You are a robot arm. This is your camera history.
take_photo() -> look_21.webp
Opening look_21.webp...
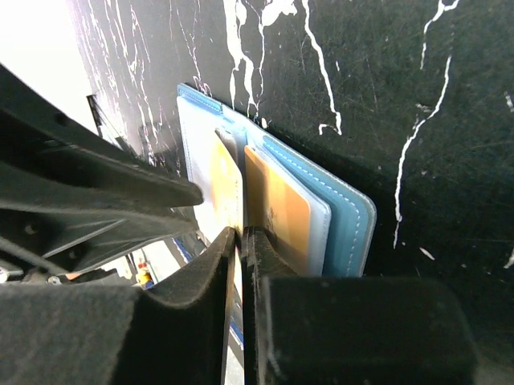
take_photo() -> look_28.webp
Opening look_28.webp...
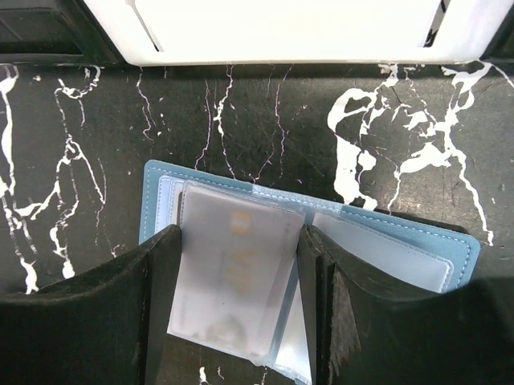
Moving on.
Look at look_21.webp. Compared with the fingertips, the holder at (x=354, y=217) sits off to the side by 0.04 meters right.
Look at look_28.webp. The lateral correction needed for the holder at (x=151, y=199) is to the left.
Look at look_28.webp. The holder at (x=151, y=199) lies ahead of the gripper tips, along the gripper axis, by 0.02 meters.
